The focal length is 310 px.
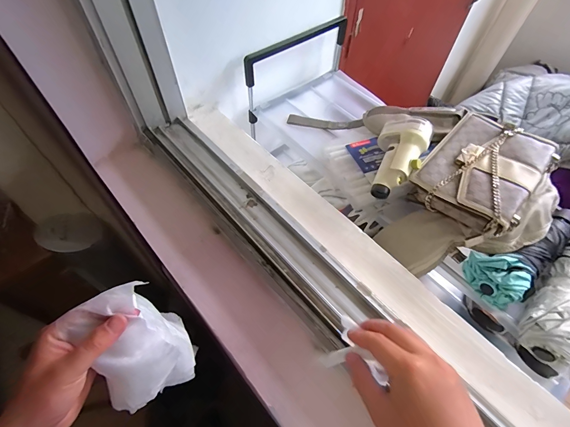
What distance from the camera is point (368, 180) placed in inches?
22.83

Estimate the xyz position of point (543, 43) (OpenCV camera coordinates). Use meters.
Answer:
(1.133, -0.744, 1.366)

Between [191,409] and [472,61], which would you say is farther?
[472,61]

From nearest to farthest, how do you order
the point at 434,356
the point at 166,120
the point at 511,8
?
the point at 434,356, the point at 166,120, the point at 511,8

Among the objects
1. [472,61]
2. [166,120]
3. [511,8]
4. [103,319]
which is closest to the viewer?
[103,319]

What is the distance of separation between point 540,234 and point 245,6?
25.34 inches

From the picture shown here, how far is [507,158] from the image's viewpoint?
0.503 meters

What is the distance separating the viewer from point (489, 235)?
0.450 m

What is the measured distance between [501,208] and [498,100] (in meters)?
1.140

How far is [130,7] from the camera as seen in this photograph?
1.440 feet

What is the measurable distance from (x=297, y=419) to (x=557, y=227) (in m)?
0.510

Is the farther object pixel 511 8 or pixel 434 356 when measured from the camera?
pixel 511 8

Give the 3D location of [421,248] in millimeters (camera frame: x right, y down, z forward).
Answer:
(226, 59, 517)

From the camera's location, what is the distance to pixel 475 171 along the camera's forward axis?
1.647 ft

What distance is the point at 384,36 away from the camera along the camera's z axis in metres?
0.943

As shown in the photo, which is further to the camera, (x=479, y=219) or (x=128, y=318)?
(x=479, y=219)

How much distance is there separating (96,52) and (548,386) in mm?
989

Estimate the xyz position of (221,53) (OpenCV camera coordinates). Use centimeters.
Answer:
(-12.4, -31.2, 60.6)

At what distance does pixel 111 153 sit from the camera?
60.3cm

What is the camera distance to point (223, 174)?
52.7 cm

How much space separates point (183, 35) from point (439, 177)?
48.8cm

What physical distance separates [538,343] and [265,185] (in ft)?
1.514

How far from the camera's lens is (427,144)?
54.2cm
